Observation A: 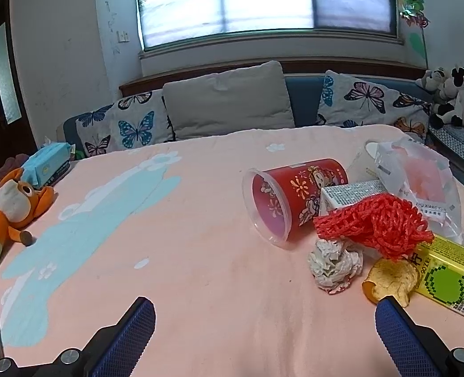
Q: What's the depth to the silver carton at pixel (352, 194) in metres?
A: Around 0.27 m.
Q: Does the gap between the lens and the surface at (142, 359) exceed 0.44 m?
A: nope
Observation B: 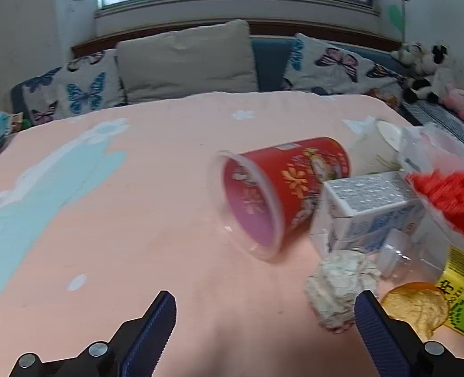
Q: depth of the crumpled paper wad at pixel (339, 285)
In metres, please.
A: 0.15 m, roughly.
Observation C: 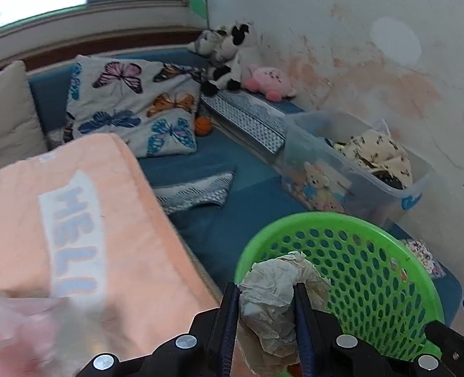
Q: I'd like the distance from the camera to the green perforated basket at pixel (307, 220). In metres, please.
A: 0.35 m from the camera.
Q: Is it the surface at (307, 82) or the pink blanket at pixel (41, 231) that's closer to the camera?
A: The pink blanket at pixel (41, 231) is in front.
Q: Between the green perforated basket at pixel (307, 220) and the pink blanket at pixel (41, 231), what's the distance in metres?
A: My estimate is 0.36 m.
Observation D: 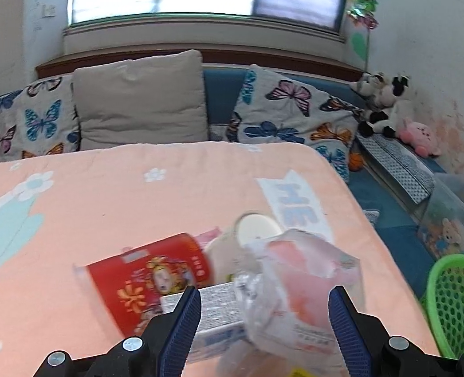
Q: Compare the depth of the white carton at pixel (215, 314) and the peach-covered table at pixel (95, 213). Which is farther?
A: The peach-covered table is further away.
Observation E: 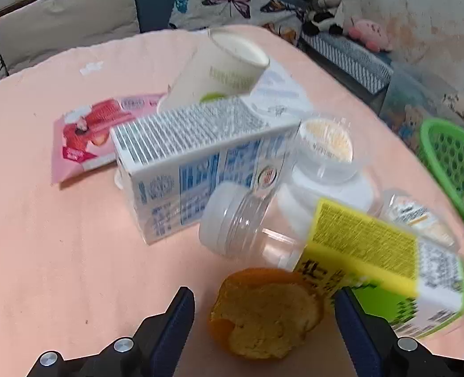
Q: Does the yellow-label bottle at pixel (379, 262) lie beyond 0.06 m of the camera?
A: yep
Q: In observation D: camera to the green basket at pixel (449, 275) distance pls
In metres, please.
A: Somewhere near 0.34 m.
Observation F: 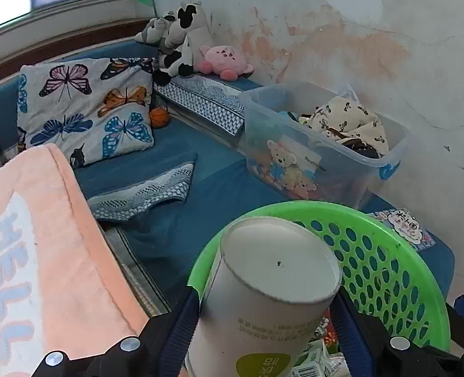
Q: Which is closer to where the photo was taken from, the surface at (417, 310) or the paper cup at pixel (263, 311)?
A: The paper cup at pixel (263, 311).
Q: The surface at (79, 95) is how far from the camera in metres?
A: Close to 0.88 m.
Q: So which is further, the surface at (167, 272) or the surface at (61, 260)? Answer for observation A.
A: The farther one is the surface at (61, 260).
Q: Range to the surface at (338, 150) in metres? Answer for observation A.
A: 0.53 m or so.
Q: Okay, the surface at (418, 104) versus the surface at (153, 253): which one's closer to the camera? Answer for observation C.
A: Should be the surface at (153, 253).
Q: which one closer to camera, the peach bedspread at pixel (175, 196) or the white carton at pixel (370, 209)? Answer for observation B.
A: The white carton sits closer.
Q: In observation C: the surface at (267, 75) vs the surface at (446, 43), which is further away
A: The surface at (267, 75), I'd say.
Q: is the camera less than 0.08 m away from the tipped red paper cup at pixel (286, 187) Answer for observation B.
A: nope
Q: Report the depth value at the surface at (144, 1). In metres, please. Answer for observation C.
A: It's 1.48 m away.
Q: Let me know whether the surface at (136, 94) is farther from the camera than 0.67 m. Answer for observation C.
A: yep
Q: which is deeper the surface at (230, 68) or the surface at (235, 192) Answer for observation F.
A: I think the surface at (230, 68).
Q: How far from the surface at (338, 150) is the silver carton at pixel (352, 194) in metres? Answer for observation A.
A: Roughly 0.29 m.
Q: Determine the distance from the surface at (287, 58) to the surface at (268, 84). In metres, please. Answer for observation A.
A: Just about 0.66 m.
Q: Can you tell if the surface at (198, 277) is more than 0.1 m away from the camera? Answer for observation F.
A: yep
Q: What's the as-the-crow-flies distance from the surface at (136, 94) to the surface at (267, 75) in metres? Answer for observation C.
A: About 0.54 m apart.
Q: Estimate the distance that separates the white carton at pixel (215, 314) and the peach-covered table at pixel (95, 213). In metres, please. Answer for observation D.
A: Roughly 0.28 m.
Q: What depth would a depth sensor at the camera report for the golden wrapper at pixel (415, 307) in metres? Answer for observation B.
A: The golden wrapper at pixel (415, 307) sits about 0.15 m away.
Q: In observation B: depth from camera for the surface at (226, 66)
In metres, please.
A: Maybe 1.07 m.
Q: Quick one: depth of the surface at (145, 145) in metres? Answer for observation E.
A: Estimated at 0.13 m.
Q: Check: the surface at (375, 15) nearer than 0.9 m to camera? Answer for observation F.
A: yep
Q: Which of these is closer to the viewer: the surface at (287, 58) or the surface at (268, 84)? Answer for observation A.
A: The surface at (268, 84).
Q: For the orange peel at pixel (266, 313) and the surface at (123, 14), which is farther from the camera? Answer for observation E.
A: The surface at (123, 14), by depth.
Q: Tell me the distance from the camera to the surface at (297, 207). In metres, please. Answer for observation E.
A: The surface at (297, 207) sits about 0.20 m away.
